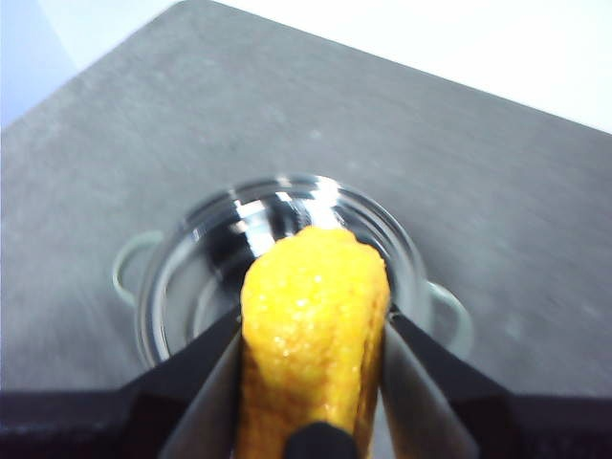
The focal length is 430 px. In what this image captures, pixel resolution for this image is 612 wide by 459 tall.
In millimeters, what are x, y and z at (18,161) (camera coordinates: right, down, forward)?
(-434, -99, 637)

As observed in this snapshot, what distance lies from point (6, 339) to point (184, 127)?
362 millimetres

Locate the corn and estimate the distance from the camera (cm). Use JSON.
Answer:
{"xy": [315, 326], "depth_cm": 9.6}

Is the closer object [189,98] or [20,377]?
[20,377]

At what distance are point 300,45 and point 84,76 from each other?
14.72 inches

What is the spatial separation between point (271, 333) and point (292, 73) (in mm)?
681

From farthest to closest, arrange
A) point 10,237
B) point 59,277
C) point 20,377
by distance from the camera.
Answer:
point 10,237 > point 59,277 > point 20,377

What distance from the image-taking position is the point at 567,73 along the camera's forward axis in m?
0.57

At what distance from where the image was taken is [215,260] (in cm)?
42.5

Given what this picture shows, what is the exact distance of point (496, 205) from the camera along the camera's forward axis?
54.9cm

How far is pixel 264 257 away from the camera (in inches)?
4.56

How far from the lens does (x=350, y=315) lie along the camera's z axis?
100 mm

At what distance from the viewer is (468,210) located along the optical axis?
0.55 metres

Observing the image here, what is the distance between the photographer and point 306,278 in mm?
105

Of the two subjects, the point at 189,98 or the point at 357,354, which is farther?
the point at 189,98

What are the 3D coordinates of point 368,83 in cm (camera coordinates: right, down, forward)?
(8.8, -23.2, 69.1)

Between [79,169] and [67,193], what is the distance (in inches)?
1.72

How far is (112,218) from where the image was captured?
57.2cm
